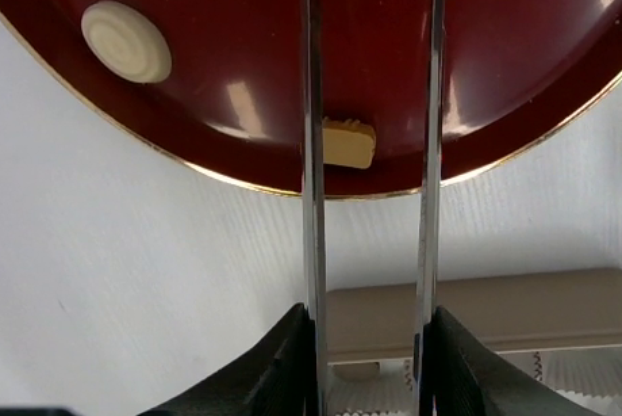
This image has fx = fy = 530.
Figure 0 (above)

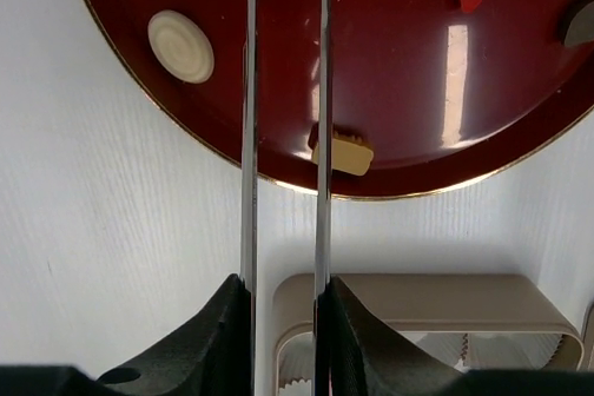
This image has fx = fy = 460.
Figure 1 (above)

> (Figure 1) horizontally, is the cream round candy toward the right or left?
Left
